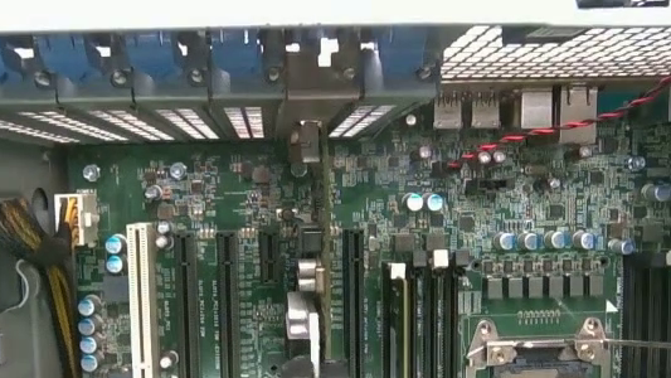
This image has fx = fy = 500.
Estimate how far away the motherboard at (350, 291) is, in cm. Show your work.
Actual span: about 27.3 cm
Endpoints: (79, 296), (623, 287)
Span in pixels = sqrt((623 - 79)^2 + (296 - 287)^2) = 544 px
Distance = focal length * actual span / span in pixels = 500 * 27.3 / 544 = 25.1 cm
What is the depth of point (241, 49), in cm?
11.8
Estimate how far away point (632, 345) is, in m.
0.25
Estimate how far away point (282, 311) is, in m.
0.24
